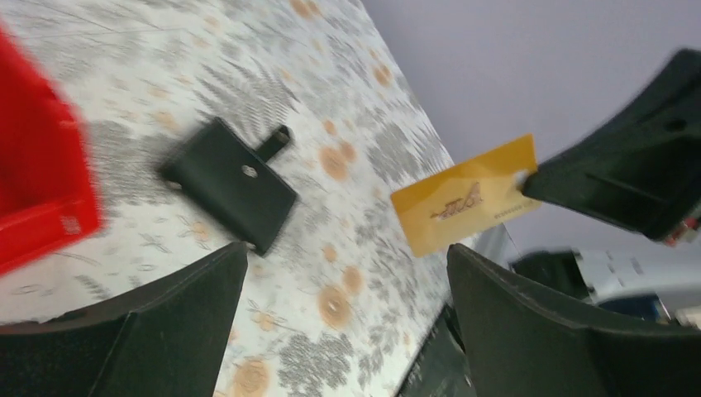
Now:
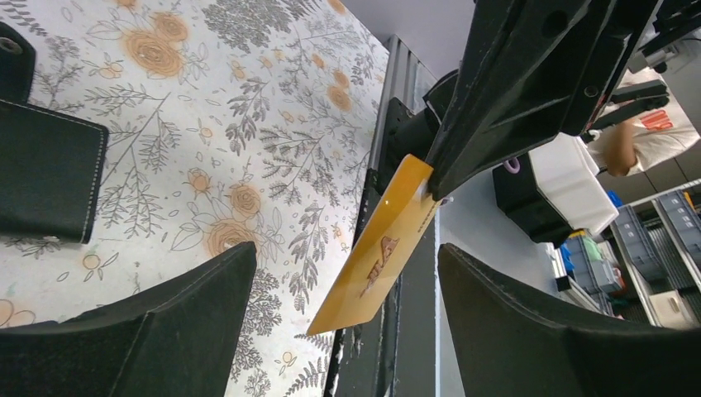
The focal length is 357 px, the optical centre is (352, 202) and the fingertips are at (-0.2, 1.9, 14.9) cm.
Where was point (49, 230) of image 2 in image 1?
[251, 238]
